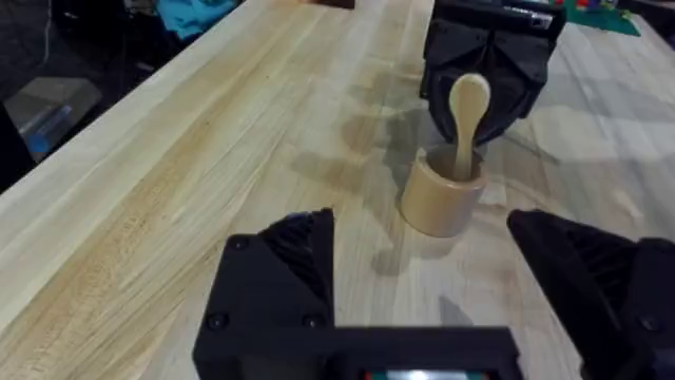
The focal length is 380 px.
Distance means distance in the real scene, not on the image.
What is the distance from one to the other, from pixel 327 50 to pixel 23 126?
4.208 feet

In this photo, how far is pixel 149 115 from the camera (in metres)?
0.396

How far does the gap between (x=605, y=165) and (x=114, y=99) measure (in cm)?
178.3

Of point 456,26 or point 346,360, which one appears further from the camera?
point 456,26

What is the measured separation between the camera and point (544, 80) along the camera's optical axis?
277 millimetres

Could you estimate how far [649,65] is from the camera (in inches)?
25.49

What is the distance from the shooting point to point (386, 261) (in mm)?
298

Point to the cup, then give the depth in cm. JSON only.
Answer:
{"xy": [443, 195], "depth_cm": 29.0}

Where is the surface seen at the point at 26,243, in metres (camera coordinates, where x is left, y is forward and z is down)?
(0.220, 0.274, 0.035)

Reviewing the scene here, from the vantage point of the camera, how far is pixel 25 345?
0.226m

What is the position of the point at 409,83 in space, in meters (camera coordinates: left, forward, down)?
(-0.099, 0.507, -0.145)

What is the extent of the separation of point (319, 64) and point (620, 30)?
0.651m

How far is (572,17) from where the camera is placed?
78.1 centimetres

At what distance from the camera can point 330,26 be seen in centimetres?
61.3

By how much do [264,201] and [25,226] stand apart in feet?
0.575

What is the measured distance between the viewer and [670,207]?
38.4cm

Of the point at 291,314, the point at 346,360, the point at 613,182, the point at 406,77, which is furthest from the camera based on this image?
the point at 406,77

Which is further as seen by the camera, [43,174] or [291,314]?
[43,174]

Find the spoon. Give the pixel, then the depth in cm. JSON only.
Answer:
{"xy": [467, 109], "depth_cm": 25.4}
